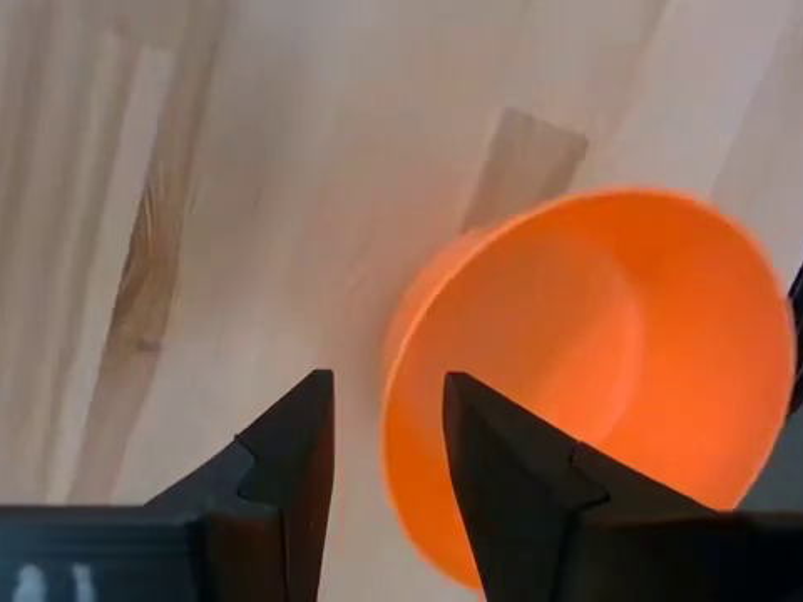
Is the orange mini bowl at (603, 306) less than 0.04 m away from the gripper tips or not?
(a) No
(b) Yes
a
